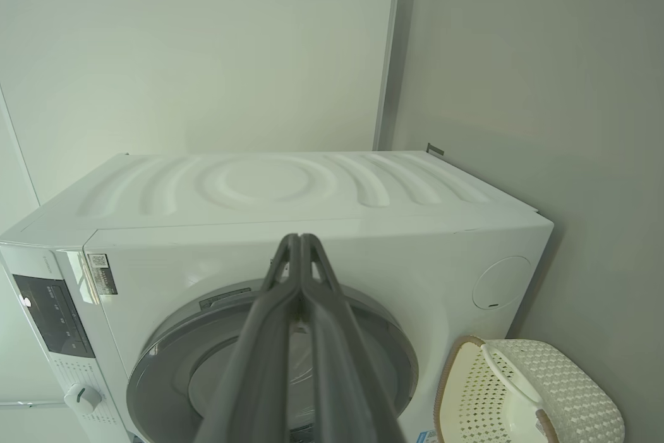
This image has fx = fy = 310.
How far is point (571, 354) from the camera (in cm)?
47.3
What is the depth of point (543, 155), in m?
0.536
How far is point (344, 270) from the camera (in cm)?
46.8
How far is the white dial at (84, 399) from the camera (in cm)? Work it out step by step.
Physical span ≈ 5.9 cm
Opposite edges: (69, 388), (95, 408)
Apparent span = √((95 - 69)² + (408 - 388)²) = 33 px
Distance = focal length × physical span / apparent span = 310 × 5.9 / 33 = 55.4 cm
